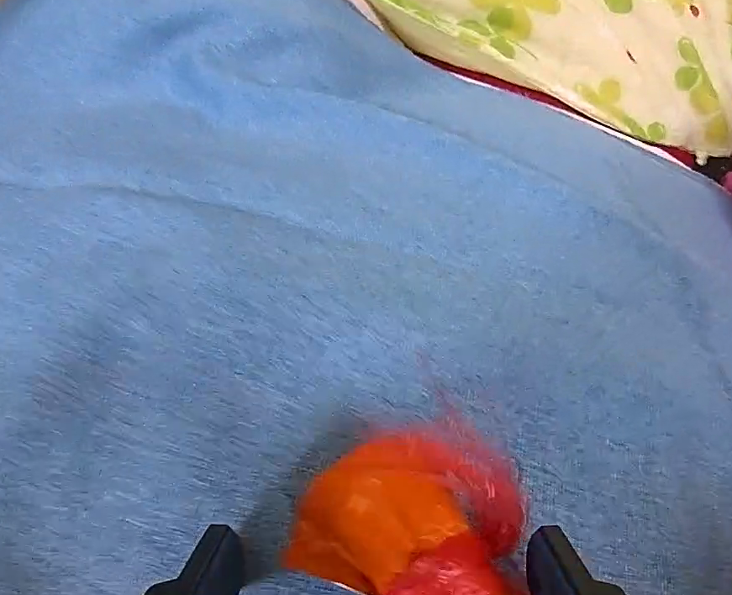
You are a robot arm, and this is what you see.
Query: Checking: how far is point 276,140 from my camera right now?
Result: Estimated at 25.3cm.
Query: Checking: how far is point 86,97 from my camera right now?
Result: Estimated at 26.5cm.
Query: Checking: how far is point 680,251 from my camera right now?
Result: Estimated at 26.1cm.
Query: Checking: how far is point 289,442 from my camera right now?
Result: Estimated at 13.3cm.
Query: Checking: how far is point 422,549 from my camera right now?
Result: Estimated at 9.3cm.
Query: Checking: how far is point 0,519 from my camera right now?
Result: Estimated at 9.8cm.
